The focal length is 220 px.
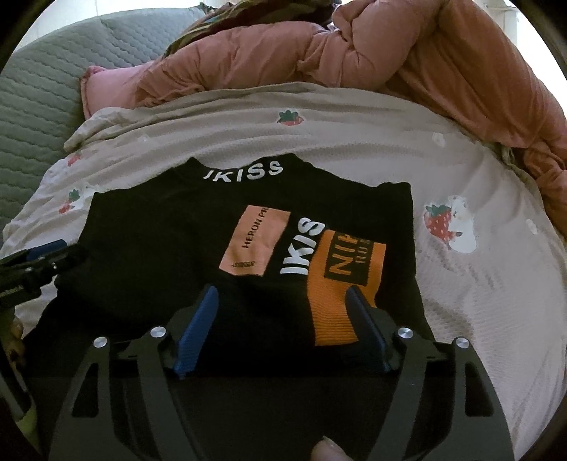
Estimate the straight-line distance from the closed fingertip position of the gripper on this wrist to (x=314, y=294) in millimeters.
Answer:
23

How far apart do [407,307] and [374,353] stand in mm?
83

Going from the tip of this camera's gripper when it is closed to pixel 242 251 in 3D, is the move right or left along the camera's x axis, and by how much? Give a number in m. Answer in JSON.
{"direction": "left", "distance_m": 0.030}

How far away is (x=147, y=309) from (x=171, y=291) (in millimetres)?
24

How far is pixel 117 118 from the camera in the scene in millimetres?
408

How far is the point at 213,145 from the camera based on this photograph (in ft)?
0.966

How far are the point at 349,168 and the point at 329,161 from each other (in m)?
0.026

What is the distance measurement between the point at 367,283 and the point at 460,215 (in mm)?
180

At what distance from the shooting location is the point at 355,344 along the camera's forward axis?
0.119 meters

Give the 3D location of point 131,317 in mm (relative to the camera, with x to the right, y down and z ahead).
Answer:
(-104, 58, 116)

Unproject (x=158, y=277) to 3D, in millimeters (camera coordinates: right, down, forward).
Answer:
(-97, 35, 150)

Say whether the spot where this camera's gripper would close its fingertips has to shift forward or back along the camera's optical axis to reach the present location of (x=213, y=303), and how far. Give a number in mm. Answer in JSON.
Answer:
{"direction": "back", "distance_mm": 26}

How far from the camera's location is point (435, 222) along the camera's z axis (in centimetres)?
19.8

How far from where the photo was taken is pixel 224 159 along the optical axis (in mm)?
273

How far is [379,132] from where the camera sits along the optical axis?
0.308m

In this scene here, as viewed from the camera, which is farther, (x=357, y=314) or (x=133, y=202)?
(x=133, y=202)

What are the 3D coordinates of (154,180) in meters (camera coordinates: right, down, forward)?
(-0.167, -0.069, 0.246)

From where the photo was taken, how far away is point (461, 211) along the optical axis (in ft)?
0.664

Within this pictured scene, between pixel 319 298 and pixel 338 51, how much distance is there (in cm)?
45.5

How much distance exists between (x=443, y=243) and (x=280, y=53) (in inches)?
18.00

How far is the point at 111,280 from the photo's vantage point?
0.453ft

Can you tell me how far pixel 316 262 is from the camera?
154 millimetres

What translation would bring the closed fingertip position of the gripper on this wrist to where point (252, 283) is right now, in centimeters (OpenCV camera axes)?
(-2.1, -0.3, 1.4)

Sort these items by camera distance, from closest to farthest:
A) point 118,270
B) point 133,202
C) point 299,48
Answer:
point 118,270 < point 133,202 < point 299,48

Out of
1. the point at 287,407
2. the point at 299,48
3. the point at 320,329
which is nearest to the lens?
the point at 287,407

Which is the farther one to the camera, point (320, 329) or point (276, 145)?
point (276, 145)
